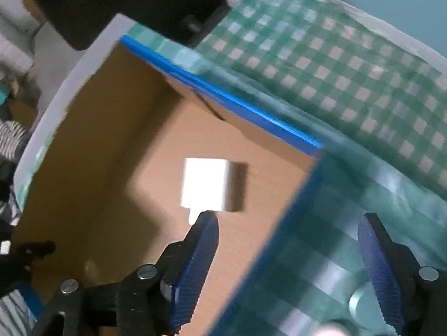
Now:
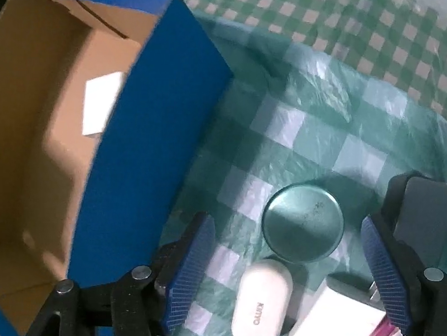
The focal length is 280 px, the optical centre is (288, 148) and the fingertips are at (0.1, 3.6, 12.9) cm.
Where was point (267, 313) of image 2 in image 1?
out of view
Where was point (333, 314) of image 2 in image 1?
out of view
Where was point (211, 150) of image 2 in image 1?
[298, 237]
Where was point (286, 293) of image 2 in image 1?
out of view
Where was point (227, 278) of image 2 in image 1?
[297, 333]
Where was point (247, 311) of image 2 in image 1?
out of view
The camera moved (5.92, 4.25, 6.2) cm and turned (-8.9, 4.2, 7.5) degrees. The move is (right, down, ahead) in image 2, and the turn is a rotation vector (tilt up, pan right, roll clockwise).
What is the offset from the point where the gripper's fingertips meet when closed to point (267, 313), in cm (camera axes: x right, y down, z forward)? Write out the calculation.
Same point in image 1: out of view, so can't triangulate
Depth ≈ 16.8 cm
Right of the camera ≈ -1.4 cm
Down from the camera ≈ 11.3 cm
From the fingertips = (right, down, depth) - fingertips = (-1.4, 11.3, 16.8) - (0.1, 3.6, 12.9) = (-1.5, 7.7, 3.9) cm
Is that point where the fingertips would close? no
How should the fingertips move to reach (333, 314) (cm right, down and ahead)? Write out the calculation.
Same point in image 1: out of view, so can't triangulate
Depth ≈ 16.4 cm
Right of the camera ≈ 3.1 cm
Down from the camera ≈ 11.3 cm
From the fingertips = (right, down, depth) - fingertips = (3.1, 11.3, 16.4) - (0.1, 3.6, 12.9) = (3.0, 7.7, 3.5) cm
Is that point where the fingertips would close? no
